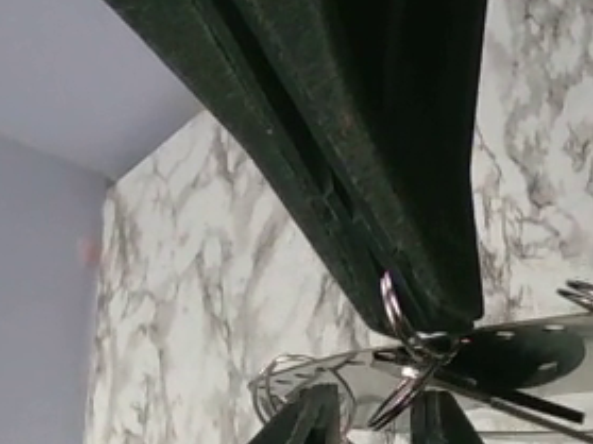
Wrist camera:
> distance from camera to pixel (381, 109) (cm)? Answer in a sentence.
Measured from the camera, pixel (381, 109) is 13.5 cm away.
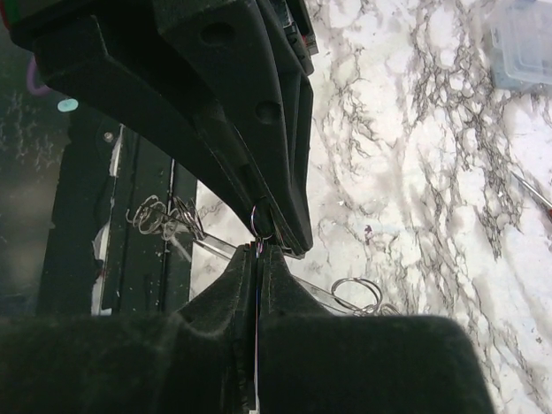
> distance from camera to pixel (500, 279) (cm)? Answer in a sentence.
Measured from the camera, pixel (500, 279) is 42.6 cm away.
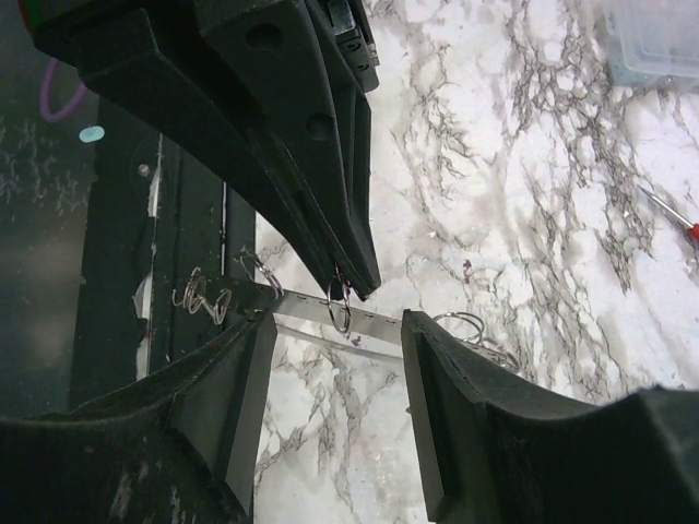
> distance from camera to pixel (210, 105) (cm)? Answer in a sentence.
Measured from the camera, pixel (210, 105) is 10.6 cm away.
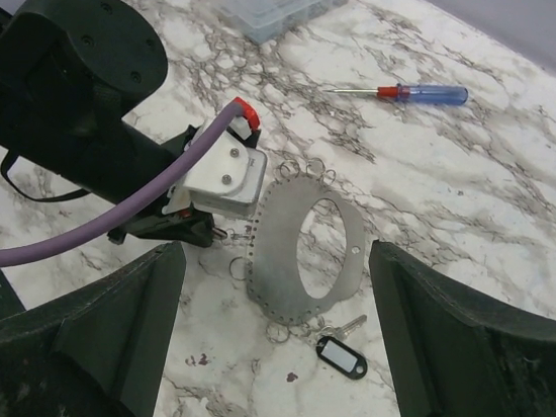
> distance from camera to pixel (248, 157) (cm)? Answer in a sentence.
Measured from the camera, pixel (248, 157) is 24.7 cm away.
